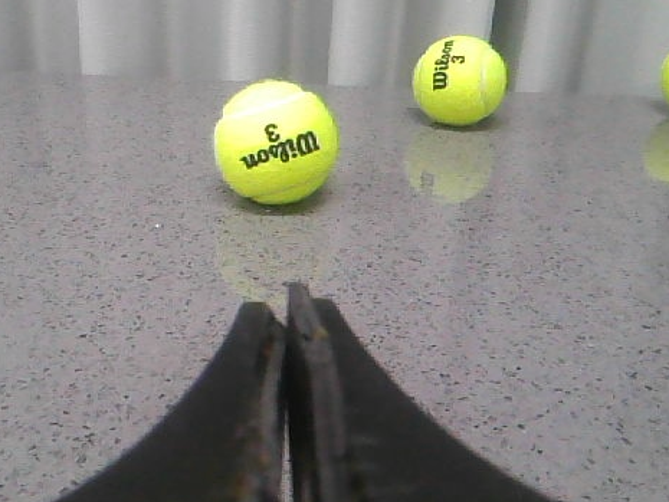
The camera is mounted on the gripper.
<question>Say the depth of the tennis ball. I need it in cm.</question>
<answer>The camera sees the tennis ball at a depth of 33.9 cm.</answer>
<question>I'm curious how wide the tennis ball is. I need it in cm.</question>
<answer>The tennis ball has a width of 6.2 cm.</answer>
